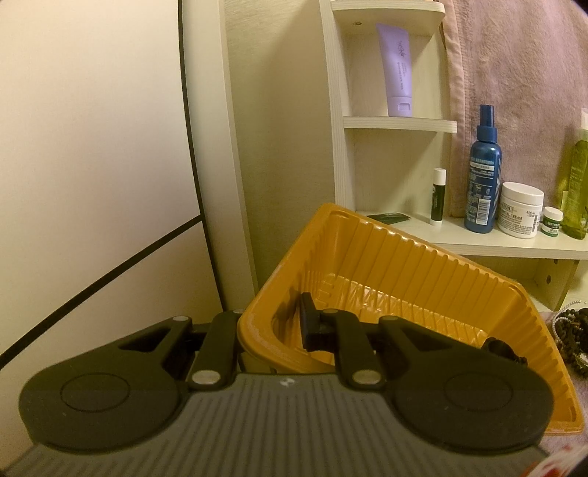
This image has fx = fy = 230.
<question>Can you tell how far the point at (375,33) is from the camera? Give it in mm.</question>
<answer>239</answer>
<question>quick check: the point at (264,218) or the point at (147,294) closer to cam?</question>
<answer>point at (147,294)</answer>
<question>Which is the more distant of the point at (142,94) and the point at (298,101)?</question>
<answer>point at (298,101)</answer>
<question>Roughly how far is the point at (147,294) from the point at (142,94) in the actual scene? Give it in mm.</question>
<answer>286</answer>
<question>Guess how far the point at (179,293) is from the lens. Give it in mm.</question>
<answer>360</answer>
